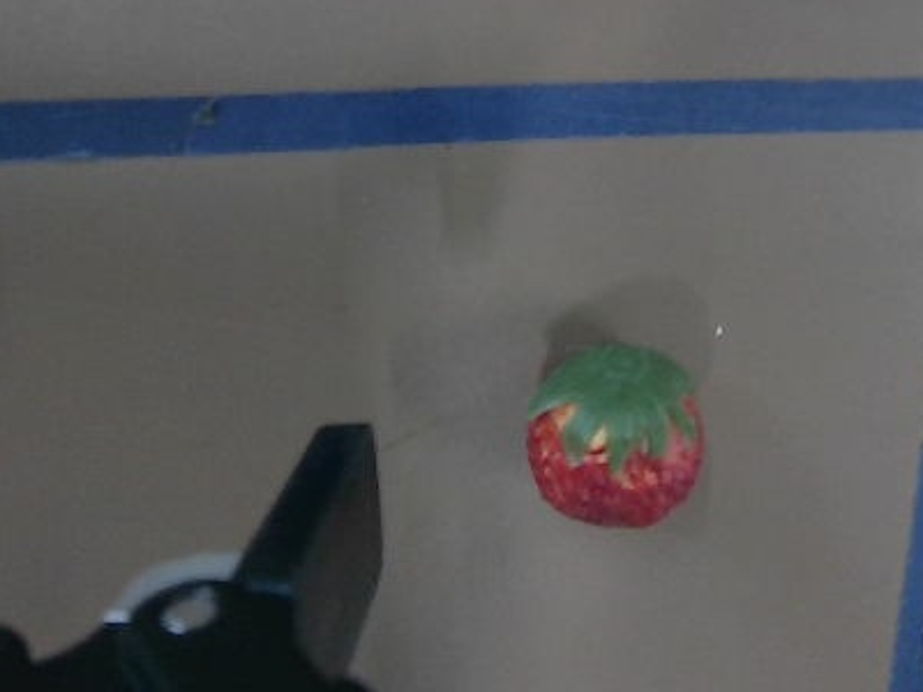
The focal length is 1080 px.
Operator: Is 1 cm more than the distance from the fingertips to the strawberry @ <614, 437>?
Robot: No
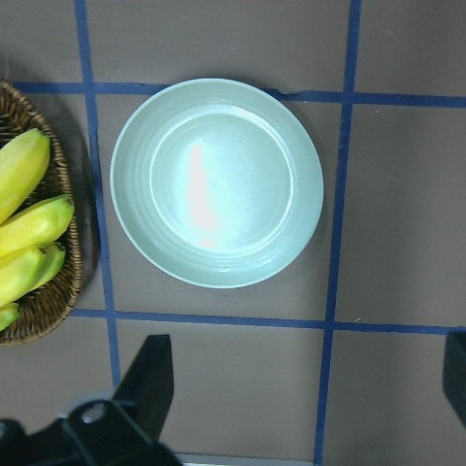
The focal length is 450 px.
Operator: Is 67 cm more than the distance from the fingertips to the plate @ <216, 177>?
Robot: Yes
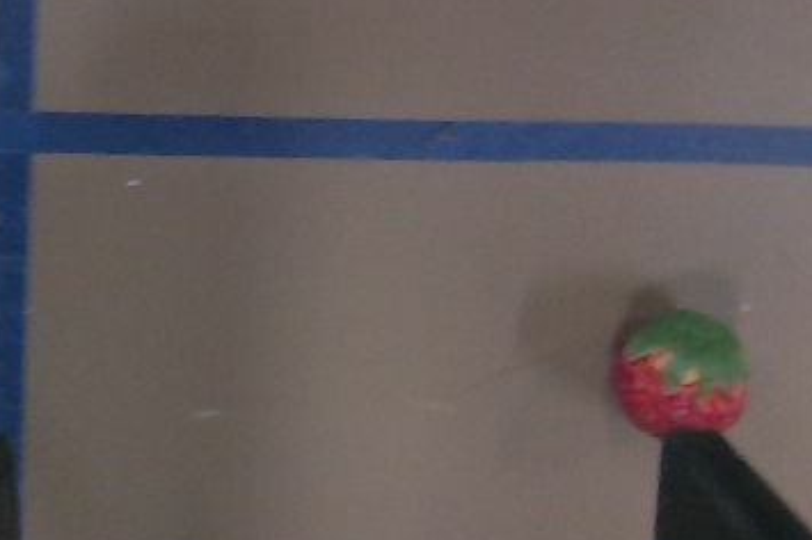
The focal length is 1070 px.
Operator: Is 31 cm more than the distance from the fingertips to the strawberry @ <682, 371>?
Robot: Yes
